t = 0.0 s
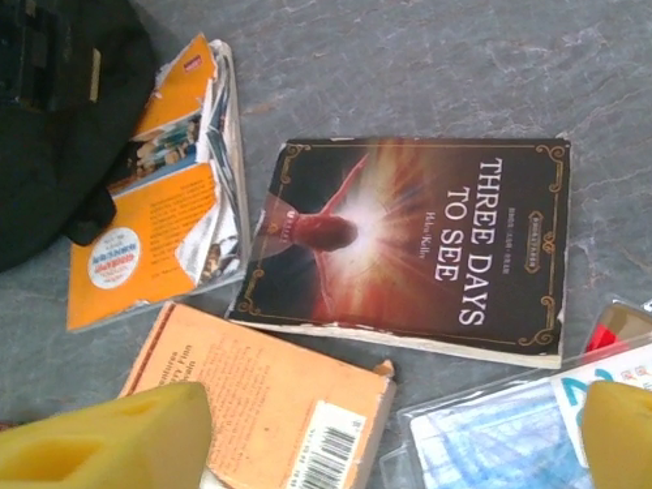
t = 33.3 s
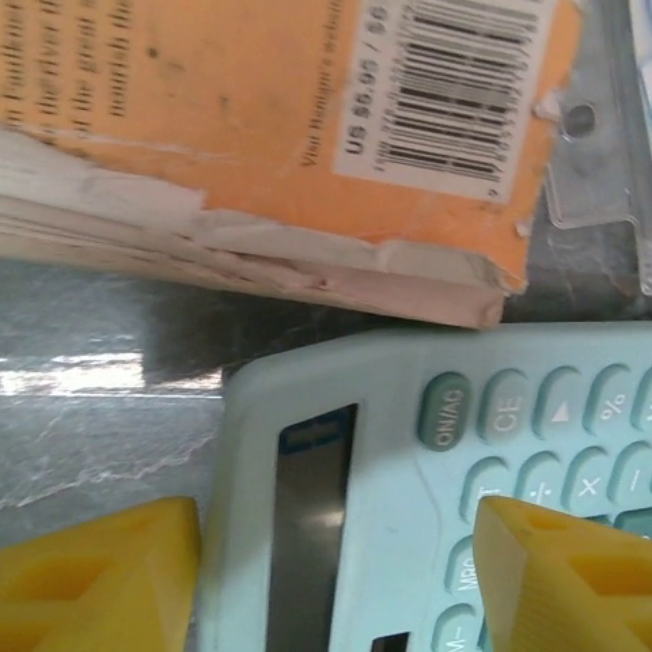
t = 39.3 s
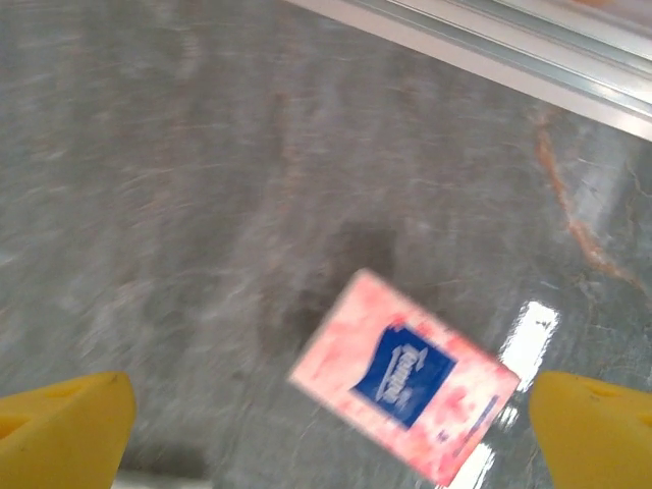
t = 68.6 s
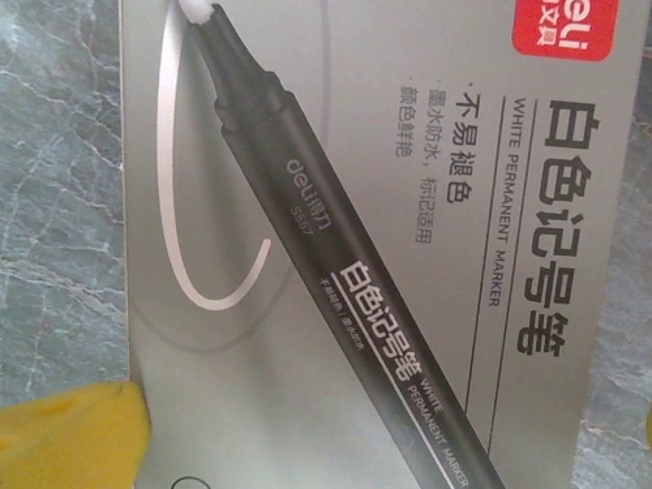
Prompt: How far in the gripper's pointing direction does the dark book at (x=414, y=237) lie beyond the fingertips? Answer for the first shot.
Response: Estimated 218 mm.

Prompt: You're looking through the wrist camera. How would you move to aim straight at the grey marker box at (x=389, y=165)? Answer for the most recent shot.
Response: 1 mm to the left and 41 mm up, roughly.

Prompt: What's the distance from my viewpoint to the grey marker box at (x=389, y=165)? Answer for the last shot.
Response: About 91 mm from the camera.

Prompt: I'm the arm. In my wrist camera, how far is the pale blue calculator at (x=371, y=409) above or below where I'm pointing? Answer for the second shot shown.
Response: That's 13 mm up, gripper frame.

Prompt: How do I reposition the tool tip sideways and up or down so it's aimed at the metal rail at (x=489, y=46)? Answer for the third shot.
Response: Slide 73 mm to the right and 74 mm up.

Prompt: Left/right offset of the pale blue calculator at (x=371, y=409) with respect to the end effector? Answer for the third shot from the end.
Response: Roughly 6 mm to the right.

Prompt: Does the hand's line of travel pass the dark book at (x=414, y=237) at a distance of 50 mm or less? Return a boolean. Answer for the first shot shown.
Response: false

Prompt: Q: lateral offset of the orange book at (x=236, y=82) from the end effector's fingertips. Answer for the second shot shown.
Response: Roughly 15 mm to the left.

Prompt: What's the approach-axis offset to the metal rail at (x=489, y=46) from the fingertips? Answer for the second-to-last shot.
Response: Roughly 133 mm.

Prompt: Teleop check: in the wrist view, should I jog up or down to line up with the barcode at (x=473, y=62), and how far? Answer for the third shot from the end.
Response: I'd say 73 mm up.

